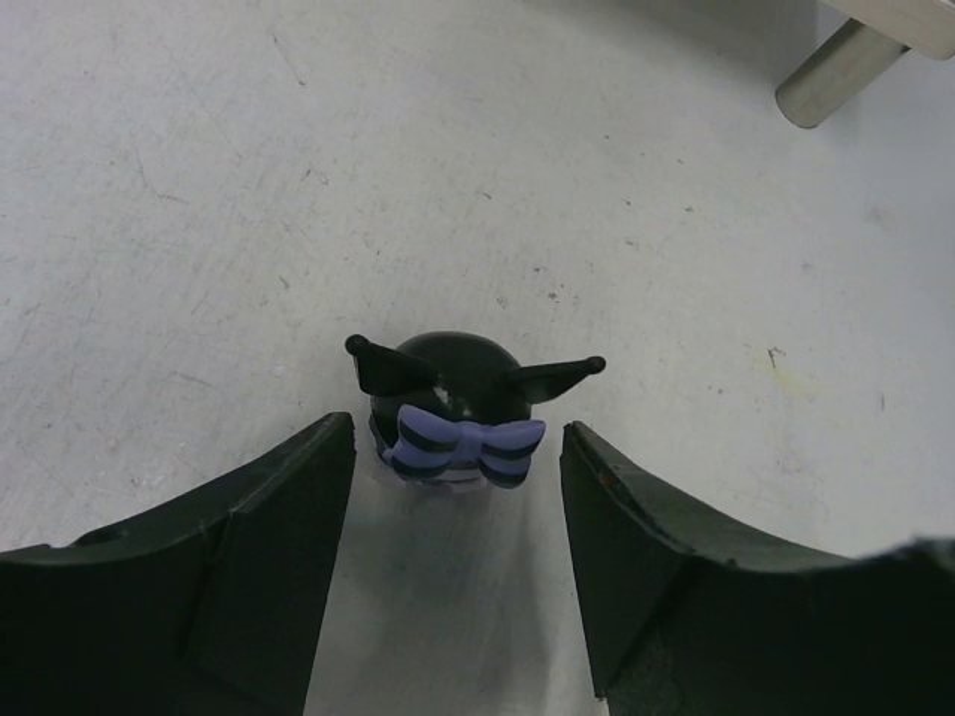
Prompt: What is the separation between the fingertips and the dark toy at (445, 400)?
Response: 3.1 cm

